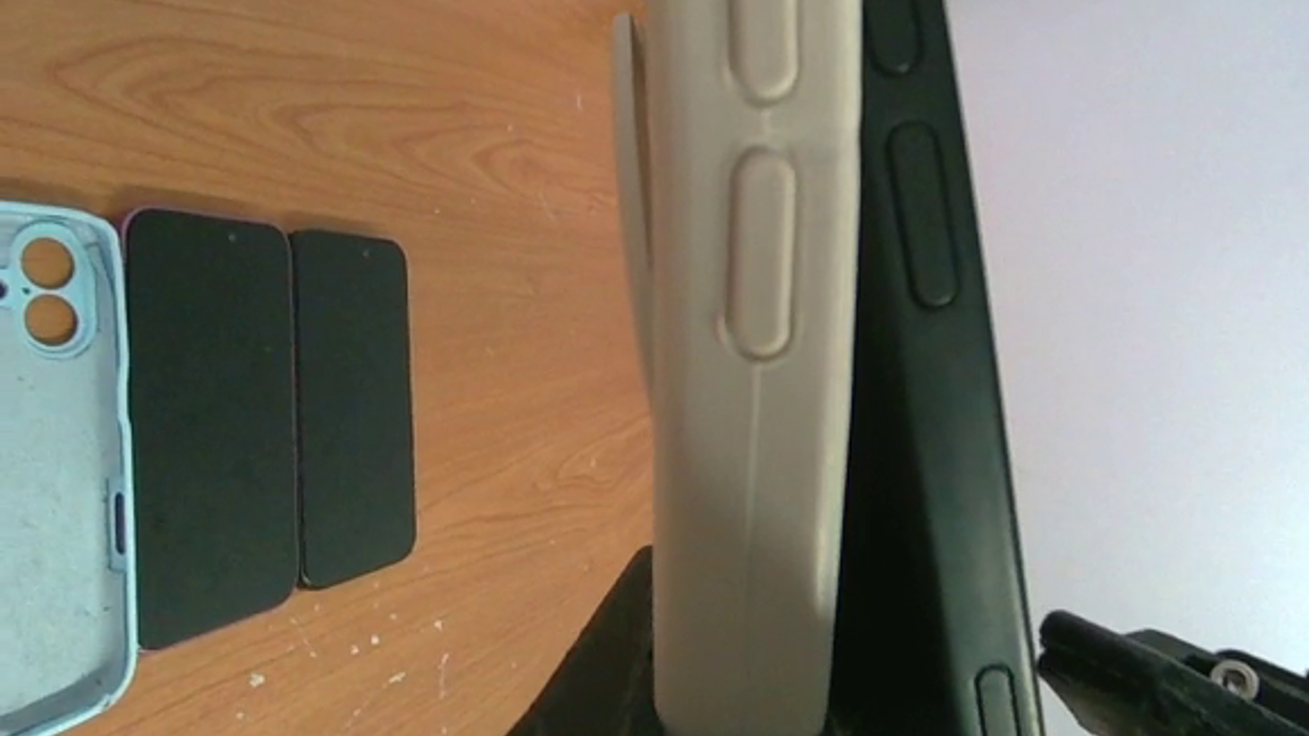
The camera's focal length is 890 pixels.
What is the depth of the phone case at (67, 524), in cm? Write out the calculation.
Actual size ≈ 15.2 cm
Edge pixels: (67, 209), (67, 728)
Size in the image = 728 - 209 = 519 px
Distance = focal length · actual size / size in the image = 890 · 15.2 / 519 = 26.1 cm
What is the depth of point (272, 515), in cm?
33.1
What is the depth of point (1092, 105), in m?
0.781
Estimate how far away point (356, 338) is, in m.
0.386
